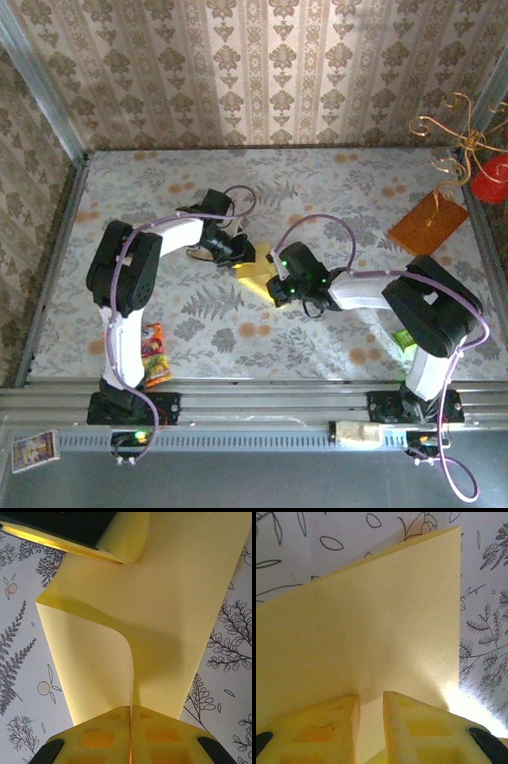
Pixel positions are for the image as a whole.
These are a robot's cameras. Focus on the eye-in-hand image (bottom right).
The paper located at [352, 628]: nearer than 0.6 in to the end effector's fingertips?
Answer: No.
